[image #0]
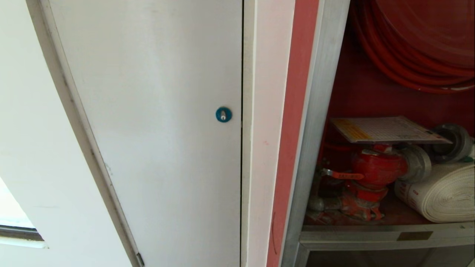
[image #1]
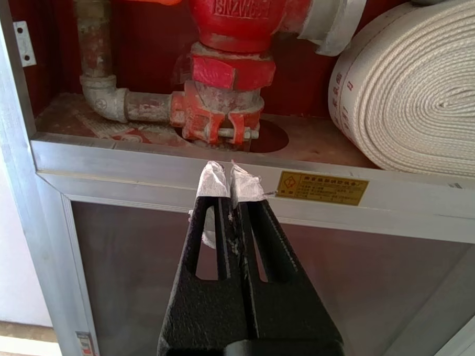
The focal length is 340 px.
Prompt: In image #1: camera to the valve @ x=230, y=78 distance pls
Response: 33.0 cm

